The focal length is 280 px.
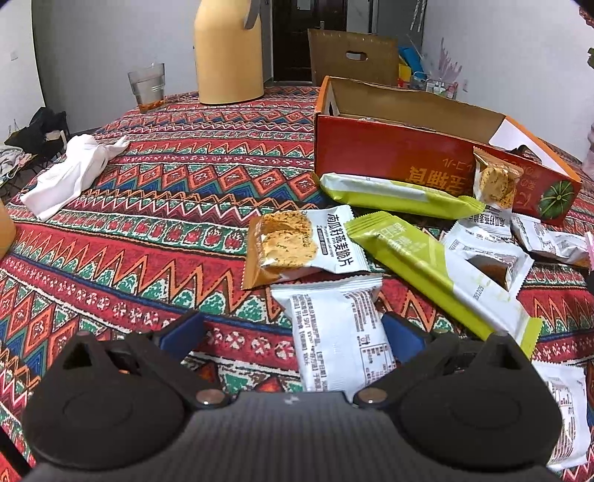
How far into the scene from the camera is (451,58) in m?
1.500

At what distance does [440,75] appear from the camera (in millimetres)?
1739

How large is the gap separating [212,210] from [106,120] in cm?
360.7

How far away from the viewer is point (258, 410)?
2.12 inches

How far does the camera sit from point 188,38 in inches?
77.01

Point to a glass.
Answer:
[147,87]

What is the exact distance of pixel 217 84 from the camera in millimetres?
459

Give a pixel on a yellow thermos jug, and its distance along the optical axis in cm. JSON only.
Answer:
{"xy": [228, 52], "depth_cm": 41.6}

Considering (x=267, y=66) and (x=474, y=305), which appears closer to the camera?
(x=474, y=305)

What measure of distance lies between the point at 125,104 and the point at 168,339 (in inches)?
136.28

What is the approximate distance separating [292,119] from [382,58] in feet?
2.852

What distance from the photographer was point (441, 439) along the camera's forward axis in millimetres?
40

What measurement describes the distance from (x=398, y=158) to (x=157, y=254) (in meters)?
0.213

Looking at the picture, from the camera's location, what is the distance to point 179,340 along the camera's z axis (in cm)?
10.8

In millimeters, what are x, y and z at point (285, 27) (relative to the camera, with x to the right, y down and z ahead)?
(-114, -3554, 3427)

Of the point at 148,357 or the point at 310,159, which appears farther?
the point at 310,159

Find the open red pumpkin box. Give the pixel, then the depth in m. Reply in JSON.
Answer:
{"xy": [390, 156], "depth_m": 0.223}

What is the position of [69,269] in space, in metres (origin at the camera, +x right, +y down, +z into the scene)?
(-0.189, 0.018, 0.179)

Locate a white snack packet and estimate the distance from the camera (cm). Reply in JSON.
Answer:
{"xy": [340, 334], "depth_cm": 12.2}

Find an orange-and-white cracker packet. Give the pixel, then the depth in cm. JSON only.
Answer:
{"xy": [301, 247], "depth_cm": 18.0}

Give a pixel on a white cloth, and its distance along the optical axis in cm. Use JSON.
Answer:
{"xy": [74, 171], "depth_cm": 25.5}

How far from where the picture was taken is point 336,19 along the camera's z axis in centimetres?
324.7

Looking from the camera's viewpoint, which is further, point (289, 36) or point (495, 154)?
point (289, 36)
